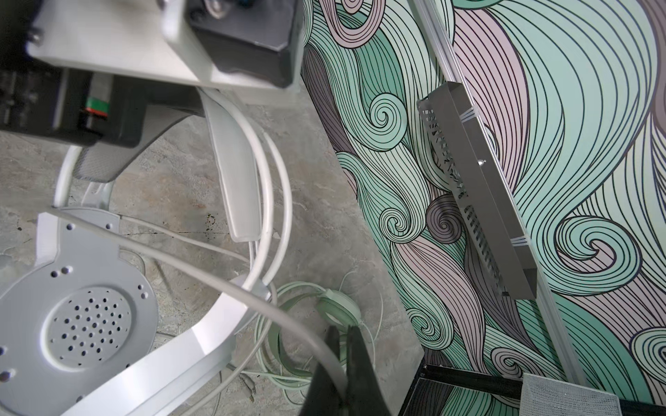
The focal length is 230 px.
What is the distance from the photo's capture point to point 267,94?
0.10 m

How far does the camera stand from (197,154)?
0.47 metres

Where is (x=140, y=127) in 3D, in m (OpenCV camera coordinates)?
(-0.093, -0.033, 0.108)

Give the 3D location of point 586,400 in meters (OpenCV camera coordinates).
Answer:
(0.492, 0.372, 0.471)

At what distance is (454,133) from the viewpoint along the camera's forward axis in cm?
41.7

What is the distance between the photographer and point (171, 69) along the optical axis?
0.09 metres

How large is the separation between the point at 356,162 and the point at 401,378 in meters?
0.62

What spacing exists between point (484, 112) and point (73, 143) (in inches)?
24.20

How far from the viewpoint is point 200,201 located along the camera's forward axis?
17.76 inches

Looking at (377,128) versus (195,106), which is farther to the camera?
(377,128)

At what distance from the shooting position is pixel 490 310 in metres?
0.63

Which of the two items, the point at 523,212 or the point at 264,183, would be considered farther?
the point at 523,212

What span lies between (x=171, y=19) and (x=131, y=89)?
0.06 m

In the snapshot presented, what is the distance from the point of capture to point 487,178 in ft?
1.67

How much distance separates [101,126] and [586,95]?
63.6 cm

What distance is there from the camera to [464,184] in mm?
432

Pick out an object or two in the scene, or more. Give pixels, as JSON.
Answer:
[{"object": "thin white cable", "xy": [198, 273]}]

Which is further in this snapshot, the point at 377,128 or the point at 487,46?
the point at 377,128
